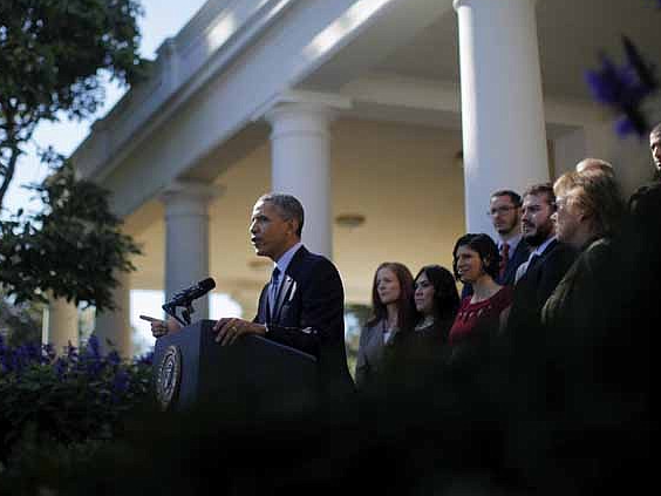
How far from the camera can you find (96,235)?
1215 centimetres

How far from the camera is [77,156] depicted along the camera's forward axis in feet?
59.4

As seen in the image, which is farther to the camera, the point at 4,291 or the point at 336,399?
the point at 4,291

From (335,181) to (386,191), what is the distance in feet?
4.20

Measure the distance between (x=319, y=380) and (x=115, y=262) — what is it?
1058 centimetres

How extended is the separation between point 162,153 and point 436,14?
21.4ft

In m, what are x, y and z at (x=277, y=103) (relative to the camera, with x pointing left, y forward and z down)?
(0.56, 10.93, -1.52)

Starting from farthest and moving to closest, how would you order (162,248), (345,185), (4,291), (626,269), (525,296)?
(162,248) > (345,185) > (4,291) > (525,296) > (626,269)

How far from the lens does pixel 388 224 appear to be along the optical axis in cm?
1996

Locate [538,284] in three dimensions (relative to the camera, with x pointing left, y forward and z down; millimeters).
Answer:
(-906, 4493, 158)

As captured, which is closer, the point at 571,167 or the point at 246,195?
the point at 571,167

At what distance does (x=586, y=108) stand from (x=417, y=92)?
92.9 inches

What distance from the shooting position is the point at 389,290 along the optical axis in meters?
7.17

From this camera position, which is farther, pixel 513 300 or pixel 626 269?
pixel 513 300

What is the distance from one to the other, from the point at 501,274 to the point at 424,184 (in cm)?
1004

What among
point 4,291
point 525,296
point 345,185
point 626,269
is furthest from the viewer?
point 345,185

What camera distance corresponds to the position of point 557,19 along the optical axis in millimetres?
10426

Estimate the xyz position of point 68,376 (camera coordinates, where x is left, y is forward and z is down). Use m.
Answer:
(2.18, 8.60, 1.07)

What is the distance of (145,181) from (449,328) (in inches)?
386

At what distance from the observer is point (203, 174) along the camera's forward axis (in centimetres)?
1401

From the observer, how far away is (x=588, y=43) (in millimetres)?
11079

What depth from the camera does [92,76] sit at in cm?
1295

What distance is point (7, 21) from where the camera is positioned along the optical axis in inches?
462
